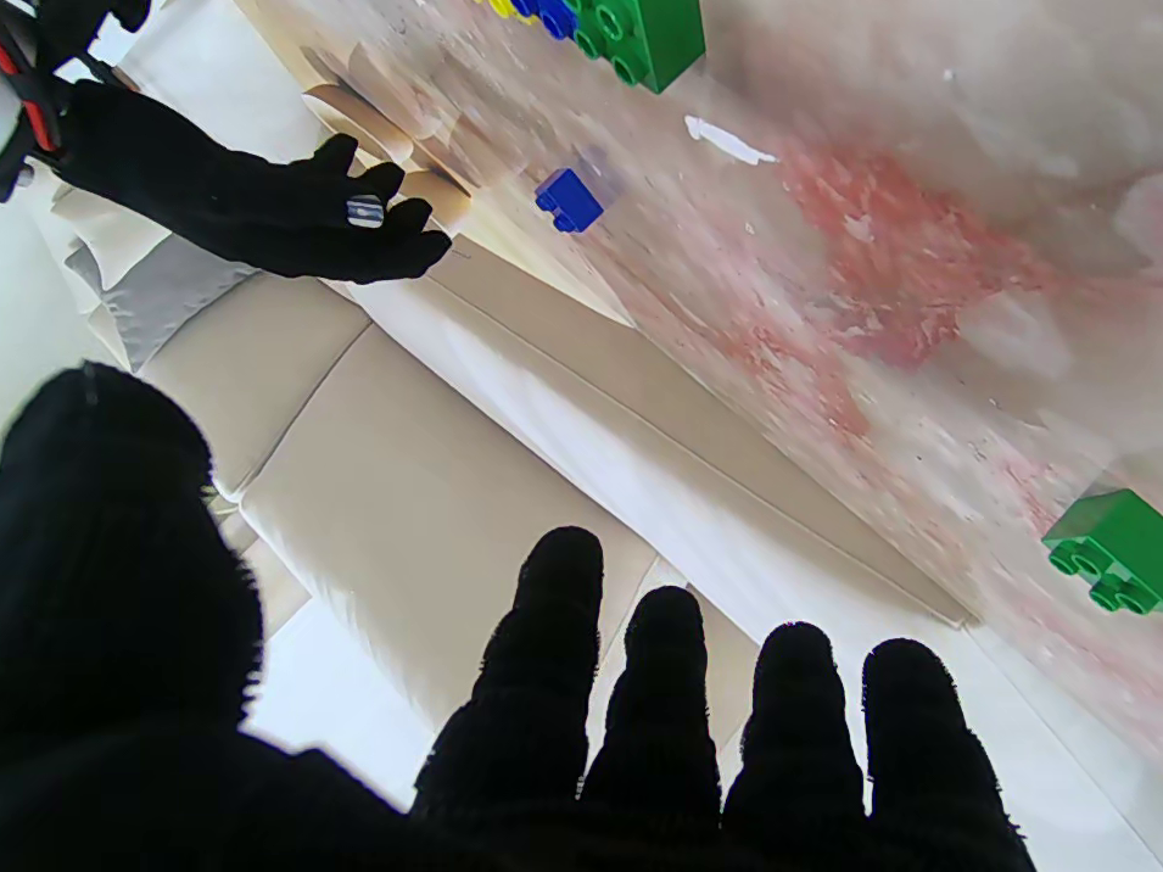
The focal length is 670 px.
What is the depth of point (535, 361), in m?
0.579
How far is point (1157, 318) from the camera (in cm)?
13.9
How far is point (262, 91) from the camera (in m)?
0.791
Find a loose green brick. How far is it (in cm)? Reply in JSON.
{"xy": [1131, 553], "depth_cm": 19.2}
